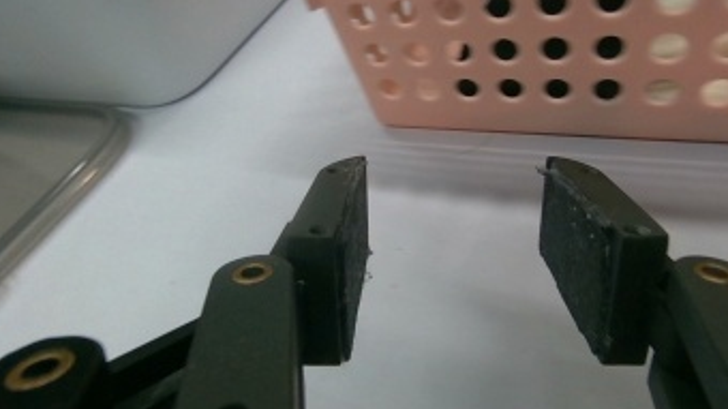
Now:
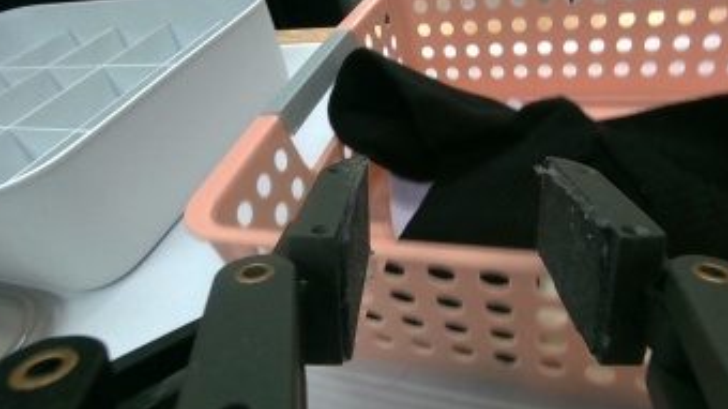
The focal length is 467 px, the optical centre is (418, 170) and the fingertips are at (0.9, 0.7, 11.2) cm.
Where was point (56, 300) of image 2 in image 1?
[129, 114]
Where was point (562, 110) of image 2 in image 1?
out of view
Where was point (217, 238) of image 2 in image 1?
out of view
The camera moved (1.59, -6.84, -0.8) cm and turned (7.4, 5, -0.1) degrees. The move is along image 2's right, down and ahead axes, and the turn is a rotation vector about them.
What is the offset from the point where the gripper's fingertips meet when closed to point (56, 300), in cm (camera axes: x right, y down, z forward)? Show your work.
In image 1: (129, 114)
Lens distortion: small
Without the rotation = (129, 114) rotated by (-7.4, -5, 0.1) degrees = (72, 173)
Shift in y = 173 - 300 = -127 px
Pixels from centre = 173 - 170 = 3 px
Depth = (focal length * move down - pixels from centre * move ahead) / shift = (467 * (-6.84) - 3 * (-0.8)) / (-127) = (-3194.28 - (-2.4)) / (-127) = -3191.88 / (-127) = 25.1 cm
Right of the camera ~ -19.7 cm
Down from the camera ~ 7.1 cm
Offset = (right, down, depth) - fingertips = (-19.7, 7.1, 25.1) - (0.9, 0.7, 11.2) = (-20.6, 6.4, 13.9) cm
Would closing now pinch that exact spot? no
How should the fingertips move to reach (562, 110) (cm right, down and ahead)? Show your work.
In image 1: out of view, so can't triangulate
Estimated depth ~ 20.8 cm
Right of the camera = (x - centre x) * depth / focal length = (562 - 418) * 20.8 / 467 = 6.4 cm
Down from the camera = (y - centre y) * depth / focal length = (110 - 170) * 20.8 / 467 = -2.7 cm
Offset = (right, down, depth) - fingertips = (6.4, -2.7, 20.8) - (0.9, 0.7, 11.2) = (5.5, -3.4, 9.6) cm
Would closing now pinch that exact spot? no
